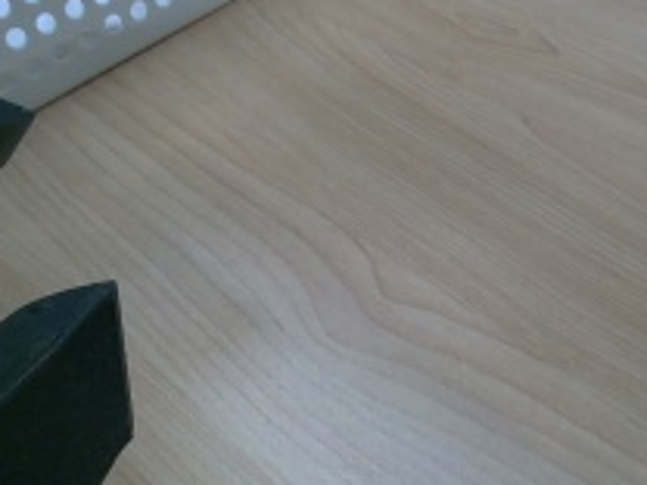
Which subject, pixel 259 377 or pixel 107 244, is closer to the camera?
pixel 259 377

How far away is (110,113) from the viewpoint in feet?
1.09

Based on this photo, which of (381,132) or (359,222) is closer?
(359,222)

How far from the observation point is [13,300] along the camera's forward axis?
0.867 feet

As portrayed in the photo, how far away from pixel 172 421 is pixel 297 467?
4.5 centimetres

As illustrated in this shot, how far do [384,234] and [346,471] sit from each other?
9.4cm

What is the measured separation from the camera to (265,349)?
23.4cm

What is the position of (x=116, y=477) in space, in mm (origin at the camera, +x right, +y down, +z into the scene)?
(-63, 73, 211)

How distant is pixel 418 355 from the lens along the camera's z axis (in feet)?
0.73

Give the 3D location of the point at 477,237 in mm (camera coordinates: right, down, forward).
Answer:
(59, -2, 253)

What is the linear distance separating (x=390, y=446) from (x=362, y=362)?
0.03 m

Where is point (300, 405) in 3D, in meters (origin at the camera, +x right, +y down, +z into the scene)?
(-0.007, 0.053, 0.218)

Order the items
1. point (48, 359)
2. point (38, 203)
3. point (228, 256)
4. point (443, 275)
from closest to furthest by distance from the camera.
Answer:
1. point (48, 359)
2. point (443, 275)
3. point (228, 256)
4. point (38, 203)

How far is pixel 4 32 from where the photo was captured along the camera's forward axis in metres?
0.31

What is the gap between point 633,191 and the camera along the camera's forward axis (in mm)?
257

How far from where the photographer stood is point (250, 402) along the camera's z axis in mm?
221

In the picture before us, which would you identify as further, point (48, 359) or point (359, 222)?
point (359, 222)

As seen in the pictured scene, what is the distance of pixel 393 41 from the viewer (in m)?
0.34

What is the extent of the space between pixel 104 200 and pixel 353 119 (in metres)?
0.11

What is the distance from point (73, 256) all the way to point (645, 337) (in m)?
0.21

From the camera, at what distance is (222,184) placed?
0.29 meters

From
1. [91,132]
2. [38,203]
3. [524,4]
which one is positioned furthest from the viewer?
[524,4]

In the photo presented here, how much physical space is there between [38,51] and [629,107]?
269mm
